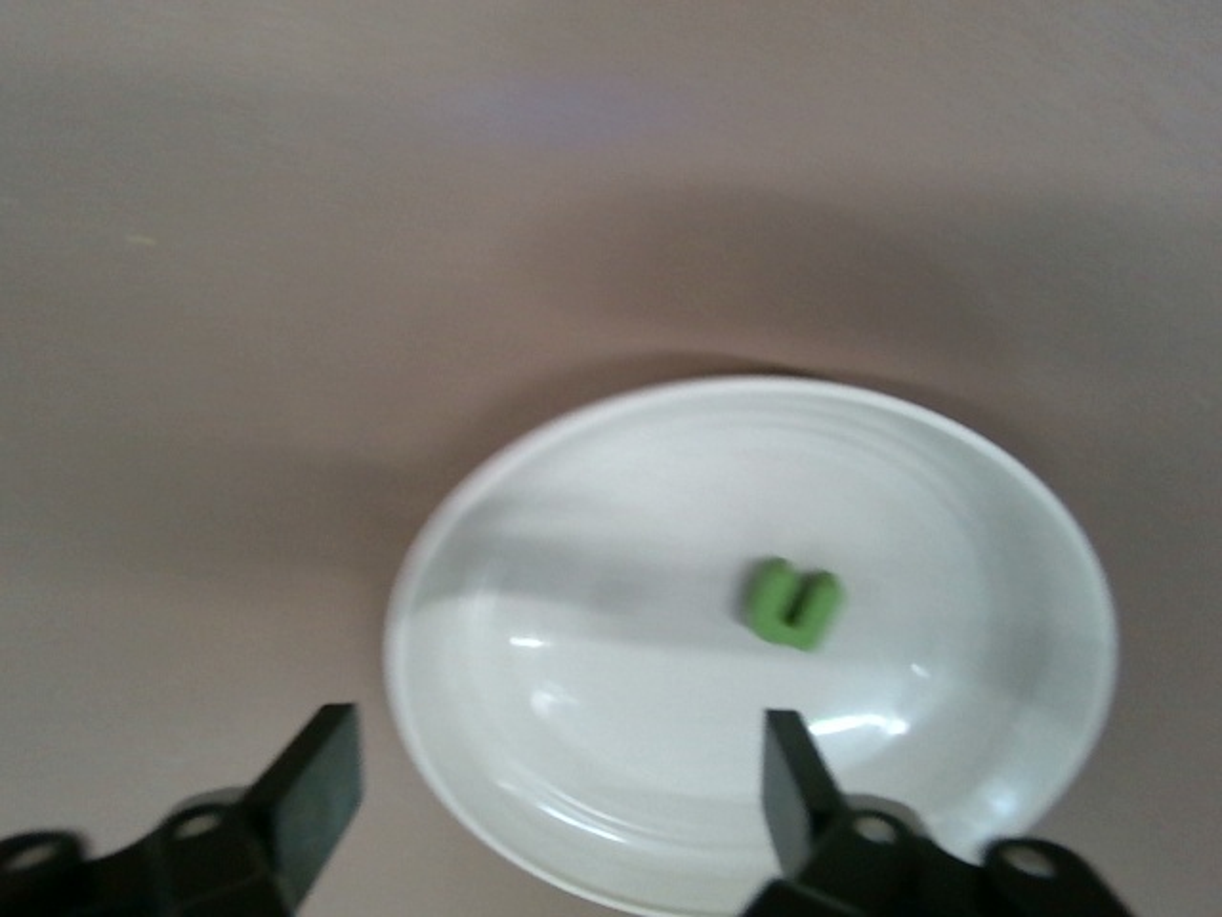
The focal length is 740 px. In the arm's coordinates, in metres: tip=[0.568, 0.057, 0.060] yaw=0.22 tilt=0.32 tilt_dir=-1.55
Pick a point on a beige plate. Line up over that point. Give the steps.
Beige plate: pixel (554, 629)
Where the gripper would land: (589, 582)
Offset right in the image ≈ -0.011 m
Offset up in the image ≈ -0.017 m
Image right, in the arm's axes = (cos(yaw), sin(yaw)) = (cos(0.22), sin(0.22)) = (0.976, 0.218)
Image up, in the arm's axes = (-sin(yaw), cos(yaw)) = (-0.218, 0.976)
Move = offset right × image right + offset up × image up = -0.011 × (0.976, 0.218) + (-0.017) × (-0.218, 0.976) = (-0.007, -0.019) m
Target = tip + move = (0.568, 0.057) + (-0.007, -0.019) = (0.561, 0.038) m
Length of the move = √((-0.007)² + (-0.019)²) = 0.02025 m
Already lined up (within 0.02 m)? 0.02025 ≥ 0.02, so no
